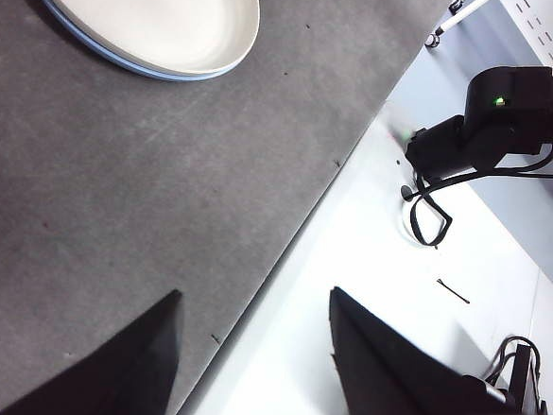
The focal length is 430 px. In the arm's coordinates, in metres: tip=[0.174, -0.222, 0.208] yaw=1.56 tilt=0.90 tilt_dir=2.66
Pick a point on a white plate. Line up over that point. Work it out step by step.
White plate: pixel (173, 22)
Where the gripper would land: (111, 350)
Offset right in the picture ~ 0.014 m
Offset up in the picture ~ 0.268 m
Picture right, in the arm's axes = (cos(yaw), sin(yaw)) = (cos(1.56), sin(1.56)) = (0.011, 1.000)
Picture up, in the arm's axes = (-sin(yaw), cos(yaw)) = (-1.000, 0.011)
Move = offset right * picture right + offset up * picture up = 0.014 * (0.011, 1.000) + 0.268 * (-1.000, 0.011) = (-0.268, 0.017) m
New position = tip + move = (0.174, -0.222) + (-0.268, 0.017) = (-0.094, -0.205) m
Length of the move = sqrt((-0.268)**2 + 0.017**2) = 0.269 m
Lined up before the move (within 0.02 m)? 0.269 >= 0.02, so no
